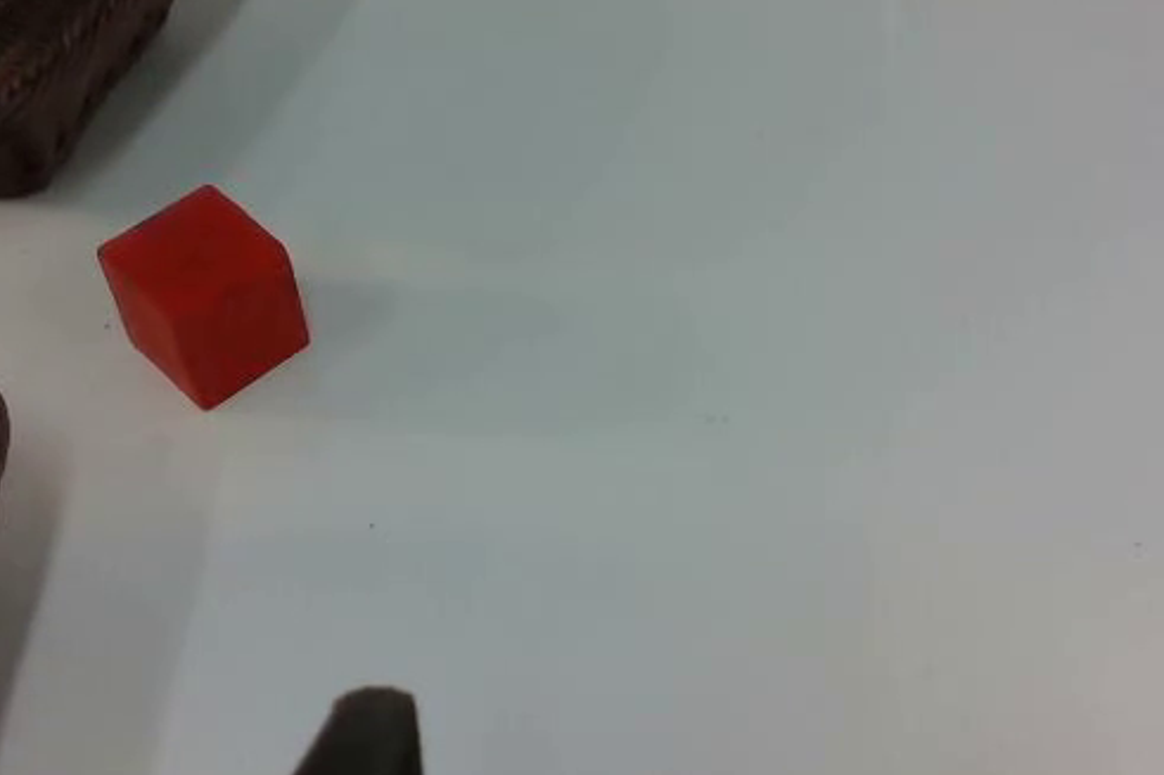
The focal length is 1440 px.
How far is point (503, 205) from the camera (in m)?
0.569
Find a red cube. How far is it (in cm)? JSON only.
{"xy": [207, 297], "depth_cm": 48.1}
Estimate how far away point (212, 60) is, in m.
0.643
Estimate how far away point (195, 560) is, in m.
0.468
